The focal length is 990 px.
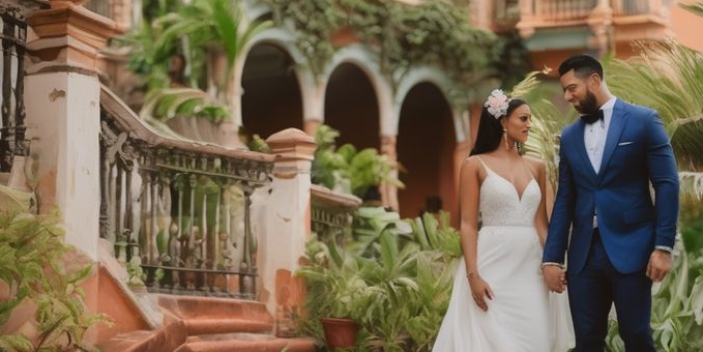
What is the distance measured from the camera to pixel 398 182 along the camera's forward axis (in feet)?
50.4

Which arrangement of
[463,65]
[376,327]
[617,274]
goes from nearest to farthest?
[617,274] < [376,327] < [463,65]

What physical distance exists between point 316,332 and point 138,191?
180 centimetres

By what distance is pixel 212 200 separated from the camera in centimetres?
850

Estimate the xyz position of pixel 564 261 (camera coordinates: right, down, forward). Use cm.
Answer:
(102, 41, 466)

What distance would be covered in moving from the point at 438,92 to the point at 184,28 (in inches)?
343

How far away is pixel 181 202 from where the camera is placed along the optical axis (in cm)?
807

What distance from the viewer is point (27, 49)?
6.21m

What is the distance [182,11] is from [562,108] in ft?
29.4

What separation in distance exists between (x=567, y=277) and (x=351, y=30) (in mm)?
12603

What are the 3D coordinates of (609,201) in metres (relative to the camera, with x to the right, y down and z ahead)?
(1.09, 0.11, 4.12)

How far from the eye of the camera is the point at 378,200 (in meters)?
15.8

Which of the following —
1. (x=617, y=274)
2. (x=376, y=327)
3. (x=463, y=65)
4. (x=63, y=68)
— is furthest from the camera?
(x=463, y=65)

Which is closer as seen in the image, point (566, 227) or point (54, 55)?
point (566, 227)

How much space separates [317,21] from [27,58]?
31.2 feet

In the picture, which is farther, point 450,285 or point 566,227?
point 450,285

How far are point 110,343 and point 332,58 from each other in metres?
10.2

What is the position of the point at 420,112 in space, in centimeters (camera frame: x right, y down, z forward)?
(152, -139, 2162)

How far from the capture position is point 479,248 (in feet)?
14.4

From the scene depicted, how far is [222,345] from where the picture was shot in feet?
23.7

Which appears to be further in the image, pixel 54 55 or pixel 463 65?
pixel 463 65

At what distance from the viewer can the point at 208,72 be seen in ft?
43.2

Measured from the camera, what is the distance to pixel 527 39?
1807 centimetres
